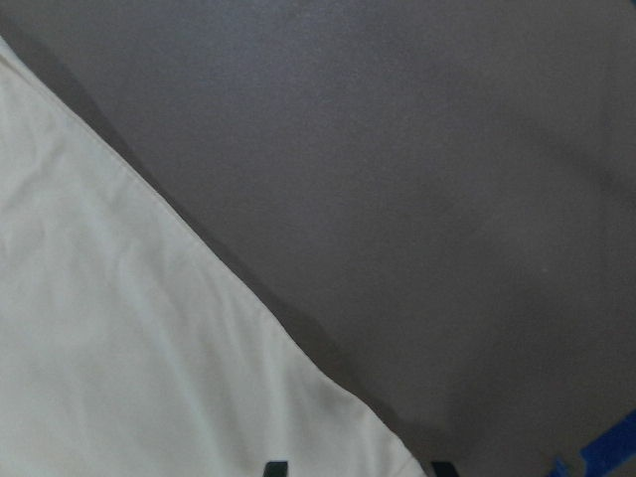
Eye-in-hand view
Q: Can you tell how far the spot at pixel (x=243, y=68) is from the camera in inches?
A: Close to 7.6 inches.
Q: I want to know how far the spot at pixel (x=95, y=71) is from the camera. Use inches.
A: Estimated at 8.2 inches.
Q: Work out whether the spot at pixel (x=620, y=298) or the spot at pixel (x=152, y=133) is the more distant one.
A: It would be the spot at pixel (x=152, y=133).
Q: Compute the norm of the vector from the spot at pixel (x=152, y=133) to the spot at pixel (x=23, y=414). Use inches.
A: Roughly 5.2 inches in a straight line.
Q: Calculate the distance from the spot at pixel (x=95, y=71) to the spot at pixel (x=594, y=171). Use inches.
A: I'd say 8.3 inches.
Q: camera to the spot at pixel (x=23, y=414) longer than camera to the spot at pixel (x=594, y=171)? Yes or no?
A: yes
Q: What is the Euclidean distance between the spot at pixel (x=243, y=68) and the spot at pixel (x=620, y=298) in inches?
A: Roughly 6.5 inches.
